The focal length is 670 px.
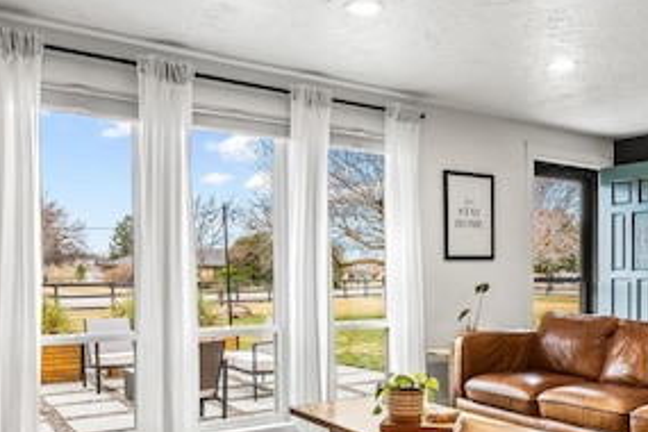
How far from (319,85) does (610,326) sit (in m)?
2.50

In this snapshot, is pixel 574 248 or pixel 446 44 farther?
pixel 574 248

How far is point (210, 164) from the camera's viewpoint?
427 centimetres

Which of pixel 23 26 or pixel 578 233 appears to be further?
pixel 578 233

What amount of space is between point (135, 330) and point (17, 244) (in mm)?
777

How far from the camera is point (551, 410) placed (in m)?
3.65

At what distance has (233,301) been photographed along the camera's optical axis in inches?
168

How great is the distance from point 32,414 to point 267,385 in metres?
1.42

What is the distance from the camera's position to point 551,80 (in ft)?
14.3

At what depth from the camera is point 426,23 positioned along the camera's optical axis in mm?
3455

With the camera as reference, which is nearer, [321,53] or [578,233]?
[321,53]

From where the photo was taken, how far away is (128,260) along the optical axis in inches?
155

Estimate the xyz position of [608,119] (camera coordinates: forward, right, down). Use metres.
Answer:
(5.37, 2.36, -0.79)

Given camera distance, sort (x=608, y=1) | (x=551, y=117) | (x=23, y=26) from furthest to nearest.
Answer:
(x=551, y=117)
(x=23, y=26)
(x=608, y=1)

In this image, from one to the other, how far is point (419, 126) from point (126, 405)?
2691mm

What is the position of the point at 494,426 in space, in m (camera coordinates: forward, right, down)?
(2.78, 0.75, 0.92)

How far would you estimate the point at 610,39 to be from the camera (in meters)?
3.57

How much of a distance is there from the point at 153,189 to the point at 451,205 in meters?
2.27

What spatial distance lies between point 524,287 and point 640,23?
2.62 metres

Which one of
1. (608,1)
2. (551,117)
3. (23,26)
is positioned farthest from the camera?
(551,117)

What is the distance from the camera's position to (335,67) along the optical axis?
4240mm

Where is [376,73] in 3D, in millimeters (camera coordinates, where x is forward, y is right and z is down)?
(4363, 356, -895)

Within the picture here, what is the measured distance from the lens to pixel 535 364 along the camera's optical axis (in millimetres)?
4501
